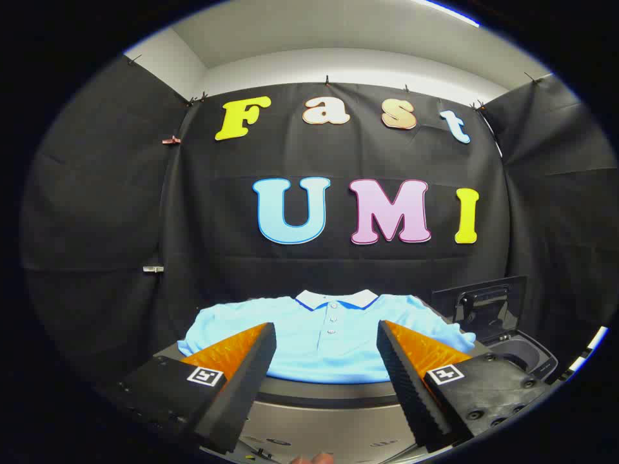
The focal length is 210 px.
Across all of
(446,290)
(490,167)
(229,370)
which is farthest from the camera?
(490,167)

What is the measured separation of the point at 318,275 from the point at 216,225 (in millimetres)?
529

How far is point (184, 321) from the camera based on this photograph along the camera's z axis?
0.854 m

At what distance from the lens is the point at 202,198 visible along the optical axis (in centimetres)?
92.0

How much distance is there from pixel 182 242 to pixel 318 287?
68.9cm

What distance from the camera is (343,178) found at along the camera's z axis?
2.949ft

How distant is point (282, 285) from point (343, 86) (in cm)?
126.9

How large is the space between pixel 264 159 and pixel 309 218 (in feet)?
1.258

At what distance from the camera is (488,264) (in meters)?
0.823

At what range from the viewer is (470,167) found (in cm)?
85.8

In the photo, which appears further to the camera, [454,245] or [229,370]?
[454,245]

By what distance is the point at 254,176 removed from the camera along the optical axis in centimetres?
91.3

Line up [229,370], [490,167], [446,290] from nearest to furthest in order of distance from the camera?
[229,370]
[446,290]
[490,167]

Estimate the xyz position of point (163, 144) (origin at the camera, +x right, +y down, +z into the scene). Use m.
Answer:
(-0.798, -0.548, 0.834)

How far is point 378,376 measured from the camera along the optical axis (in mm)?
168

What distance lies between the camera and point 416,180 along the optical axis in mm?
876

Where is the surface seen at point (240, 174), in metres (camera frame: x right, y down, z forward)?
(-0.322, -0.304, 0.916)

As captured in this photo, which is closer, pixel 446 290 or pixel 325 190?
pixel 446 290

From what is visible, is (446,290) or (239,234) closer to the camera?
(446,290)

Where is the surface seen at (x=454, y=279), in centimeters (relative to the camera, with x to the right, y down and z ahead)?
(70.8, 26.3, 83.8)

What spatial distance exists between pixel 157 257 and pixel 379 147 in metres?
1.247

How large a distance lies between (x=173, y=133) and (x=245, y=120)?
43.5 cm

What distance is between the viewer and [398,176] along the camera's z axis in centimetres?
88.3
